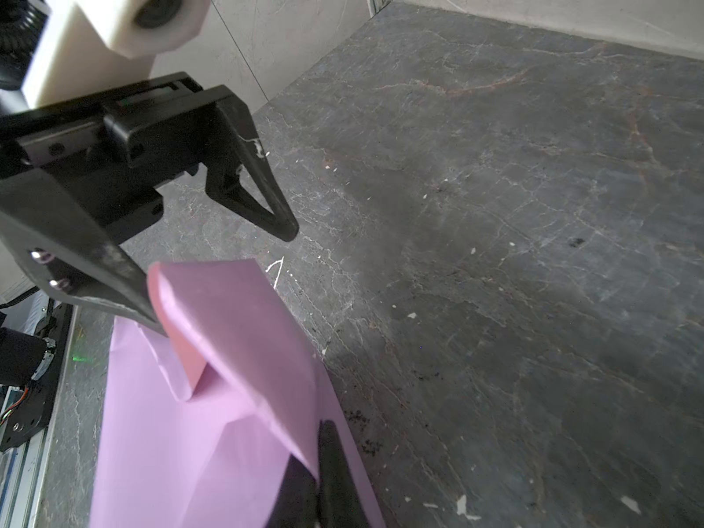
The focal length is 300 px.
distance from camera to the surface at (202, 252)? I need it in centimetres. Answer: About 38.1cm
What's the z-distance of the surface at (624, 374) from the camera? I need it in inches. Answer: About 7.2in
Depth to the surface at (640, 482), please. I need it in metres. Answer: About 0.160m
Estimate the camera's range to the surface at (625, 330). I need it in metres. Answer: About 0.192m
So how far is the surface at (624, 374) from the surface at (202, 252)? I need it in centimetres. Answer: About 41.2cm
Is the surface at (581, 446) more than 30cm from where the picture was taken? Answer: No
